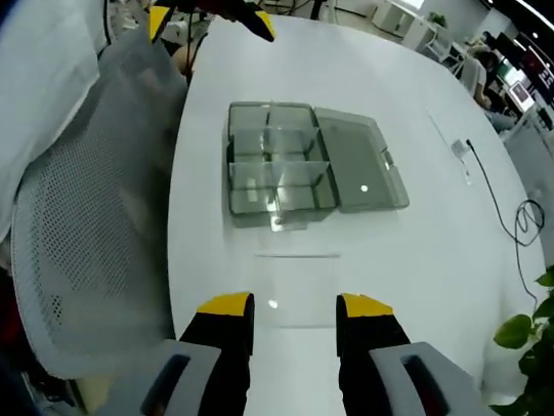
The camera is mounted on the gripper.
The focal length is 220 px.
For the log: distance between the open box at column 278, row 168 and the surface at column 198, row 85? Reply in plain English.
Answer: Roughly 26.1 cm.
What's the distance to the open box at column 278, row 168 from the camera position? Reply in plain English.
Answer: It's 23.9 cm away.
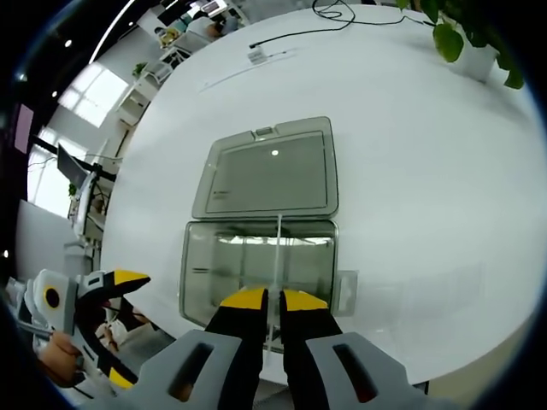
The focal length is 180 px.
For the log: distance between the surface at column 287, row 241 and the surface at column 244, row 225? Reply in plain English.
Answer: Roughly 4.9 cm.
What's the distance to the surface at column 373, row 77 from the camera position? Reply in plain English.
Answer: It's 20.4 cm away.
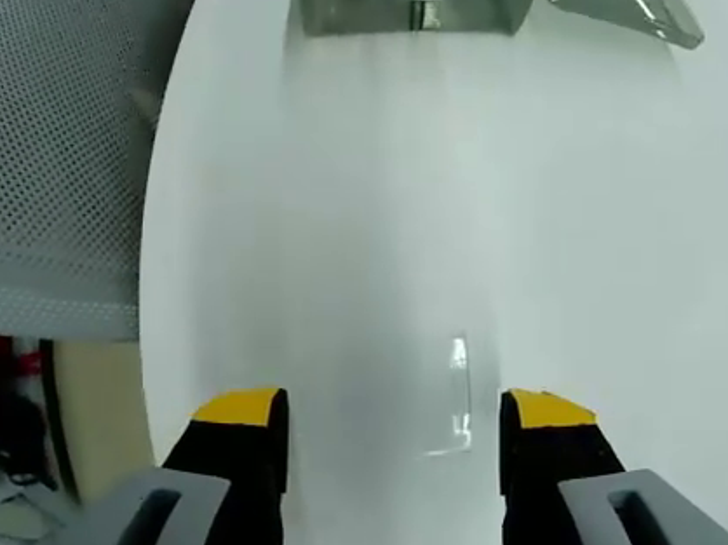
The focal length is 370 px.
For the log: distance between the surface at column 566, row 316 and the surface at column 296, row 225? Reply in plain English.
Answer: Roughly 11.7 cm.
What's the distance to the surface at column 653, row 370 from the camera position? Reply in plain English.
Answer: It's 12.7 cm away.
